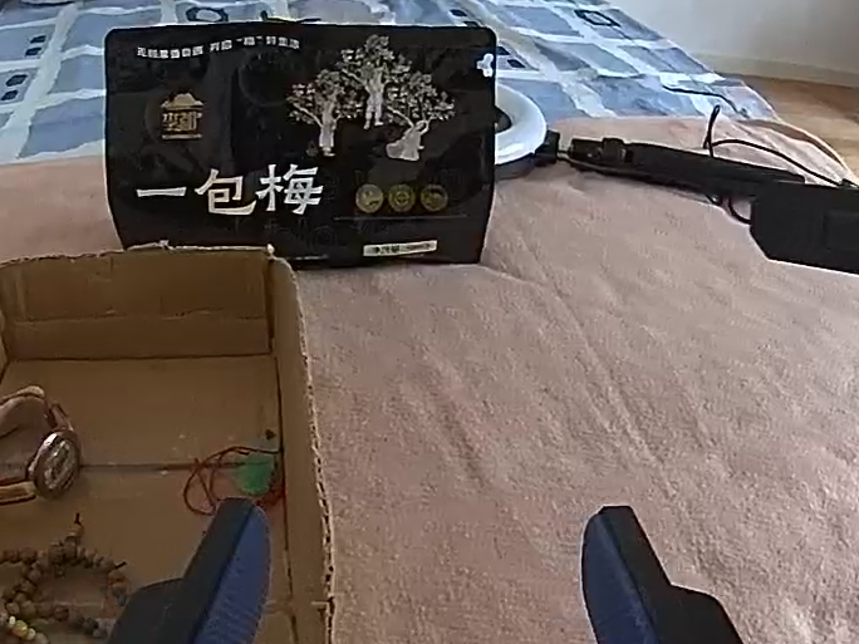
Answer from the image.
Q: Splitting the image with a vertical line between the watch and the black snack pouch, is the watch in the left or right part?
A: left
Q: Compared with the green pendant, which side edge of the frame is the watch farther from, right or left?
A: right
Q: Which side, right or left, should the arm veer to deliberately nudge the black snack pouch?
A: left
